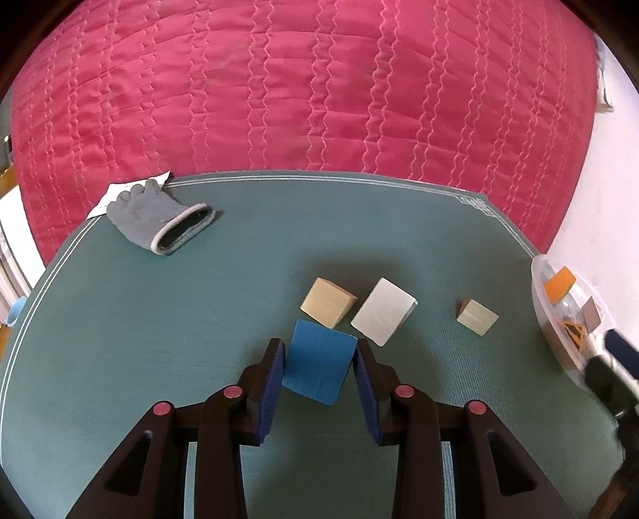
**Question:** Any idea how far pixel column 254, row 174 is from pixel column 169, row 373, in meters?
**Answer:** 0.330 m

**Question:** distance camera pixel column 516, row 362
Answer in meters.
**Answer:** 0.159 m

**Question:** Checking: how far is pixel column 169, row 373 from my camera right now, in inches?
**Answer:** 5.3 in

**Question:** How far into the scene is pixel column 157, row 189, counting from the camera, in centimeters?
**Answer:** 27.2 cm

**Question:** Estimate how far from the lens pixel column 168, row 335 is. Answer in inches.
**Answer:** 6.1 in

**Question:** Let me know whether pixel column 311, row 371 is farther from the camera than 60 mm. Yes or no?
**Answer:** yes

